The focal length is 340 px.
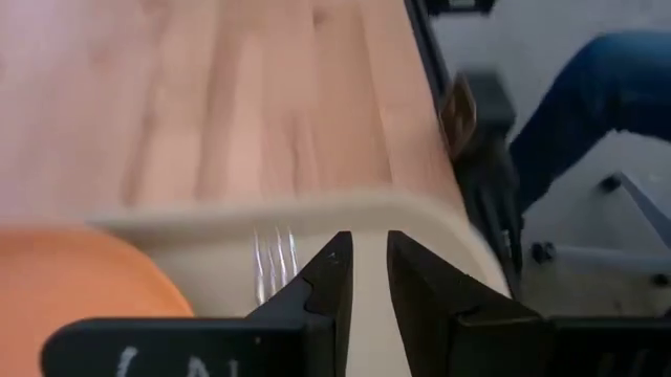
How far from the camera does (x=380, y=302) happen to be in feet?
0.65

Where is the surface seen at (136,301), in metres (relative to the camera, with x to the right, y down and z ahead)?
(-0.108, 0.058, 0.180)

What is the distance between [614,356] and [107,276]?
0.723 ft

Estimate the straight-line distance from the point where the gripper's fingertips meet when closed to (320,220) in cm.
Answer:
10.6

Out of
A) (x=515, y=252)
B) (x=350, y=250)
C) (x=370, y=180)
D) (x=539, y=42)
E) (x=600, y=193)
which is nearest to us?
(x=350, y=250)

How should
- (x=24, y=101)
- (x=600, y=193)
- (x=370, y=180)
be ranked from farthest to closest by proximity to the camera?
(x=600, y=193) → (x=24, y=101) → (x=370, y=180)

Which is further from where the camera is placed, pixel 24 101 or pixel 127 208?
pixel 24 101

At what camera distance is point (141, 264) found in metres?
0.18

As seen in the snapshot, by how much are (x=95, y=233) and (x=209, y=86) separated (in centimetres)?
14.9

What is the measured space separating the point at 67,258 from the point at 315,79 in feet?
0.70

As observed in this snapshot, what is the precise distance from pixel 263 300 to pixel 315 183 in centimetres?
8.4

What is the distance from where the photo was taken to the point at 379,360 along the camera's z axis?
0.18 metres

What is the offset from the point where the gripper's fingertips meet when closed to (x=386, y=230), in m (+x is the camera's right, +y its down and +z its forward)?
(0.020, 0.006, 0.106)

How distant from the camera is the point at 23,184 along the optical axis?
0.780ft

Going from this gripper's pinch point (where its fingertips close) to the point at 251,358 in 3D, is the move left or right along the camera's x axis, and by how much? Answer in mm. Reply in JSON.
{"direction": "left", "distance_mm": 19}

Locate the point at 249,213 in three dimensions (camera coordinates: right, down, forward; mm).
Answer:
(-54, 13, 207)

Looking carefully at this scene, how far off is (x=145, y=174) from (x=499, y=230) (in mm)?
242

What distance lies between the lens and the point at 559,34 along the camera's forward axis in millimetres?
1457

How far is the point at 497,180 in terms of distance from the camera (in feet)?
0.69

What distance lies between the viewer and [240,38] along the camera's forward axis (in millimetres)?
313

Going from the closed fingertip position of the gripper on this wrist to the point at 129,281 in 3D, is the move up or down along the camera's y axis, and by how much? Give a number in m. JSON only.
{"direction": "down", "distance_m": 0.029}

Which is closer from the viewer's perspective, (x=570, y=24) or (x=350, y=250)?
(x=350, y=250)

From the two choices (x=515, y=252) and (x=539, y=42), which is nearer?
(x=515, y=252)

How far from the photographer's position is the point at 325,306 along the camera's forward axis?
0.06m

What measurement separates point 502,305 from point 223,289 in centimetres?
17.6

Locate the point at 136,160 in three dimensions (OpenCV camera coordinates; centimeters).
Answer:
(-14.8, -2.3, 24.7)

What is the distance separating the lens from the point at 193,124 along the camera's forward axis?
0.866ft
